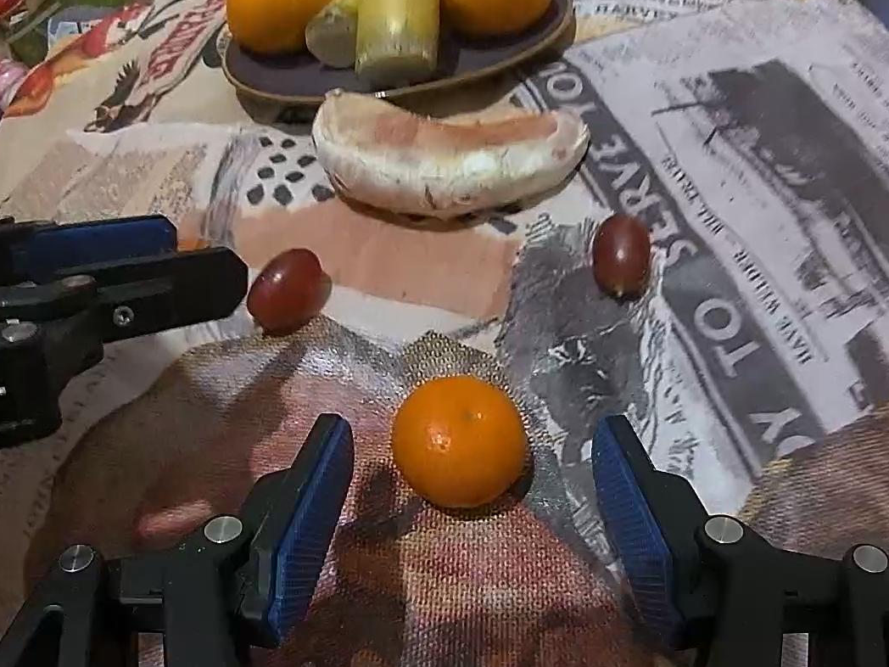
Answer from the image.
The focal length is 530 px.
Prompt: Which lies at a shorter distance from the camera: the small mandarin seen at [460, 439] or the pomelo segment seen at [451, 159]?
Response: the small mandarin

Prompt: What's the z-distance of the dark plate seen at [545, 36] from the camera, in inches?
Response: 8.9 inches

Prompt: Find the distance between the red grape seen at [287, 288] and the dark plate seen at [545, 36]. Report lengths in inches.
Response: 6.6 inches

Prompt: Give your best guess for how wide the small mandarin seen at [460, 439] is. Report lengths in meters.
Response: 0.034 meters

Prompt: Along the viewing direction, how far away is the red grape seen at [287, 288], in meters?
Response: 0.158 meters

